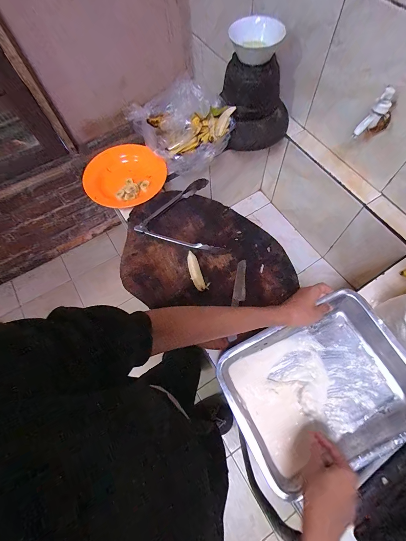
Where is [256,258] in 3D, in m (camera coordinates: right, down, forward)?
(0.122, -0.025, 0.557)

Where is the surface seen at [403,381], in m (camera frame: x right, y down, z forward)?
(0.346, 0.191, 0.410)

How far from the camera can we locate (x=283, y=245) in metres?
0.924

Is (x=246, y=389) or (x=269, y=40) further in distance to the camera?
(x=269, y=40)

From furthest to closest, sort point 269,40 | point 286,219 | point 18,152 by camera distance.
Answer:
point 18,152
point 286,219
point 269,40

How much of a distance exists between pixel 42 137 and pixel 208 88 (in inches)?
32.59

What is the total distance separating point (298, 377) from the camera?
44.9cm

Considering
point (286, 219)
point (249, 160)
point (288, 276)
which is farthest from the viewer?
point (286, 219)

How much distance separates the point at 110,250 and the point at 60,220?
28.2 cm

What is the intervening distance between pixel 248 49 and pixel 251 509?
1.538 m

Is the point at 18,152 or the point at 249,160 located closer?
the point at 249,160

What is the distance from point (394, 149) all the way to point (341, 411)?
568 millimetres

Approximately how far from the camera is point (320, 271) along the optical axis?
860 mm

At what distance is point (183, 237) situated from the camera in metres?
0.594

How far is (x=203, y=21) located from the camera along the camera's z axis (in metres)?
1.041

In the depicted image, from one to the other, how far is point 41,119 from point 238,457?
1571mm

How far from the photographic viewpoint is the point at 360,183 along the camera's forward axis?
2.157ft

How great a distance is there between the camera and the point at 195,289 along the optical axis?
0.537 meters

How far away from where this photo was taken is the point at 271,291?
0.520m

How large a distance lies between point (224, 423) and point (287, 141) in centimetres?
110.4

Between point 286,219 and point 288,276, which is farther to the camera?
point 286,219

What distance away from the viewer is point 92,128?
1.084 meters

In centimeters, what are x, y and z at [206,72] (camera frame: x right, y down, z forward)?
(2.3, -96.2, 125.9)
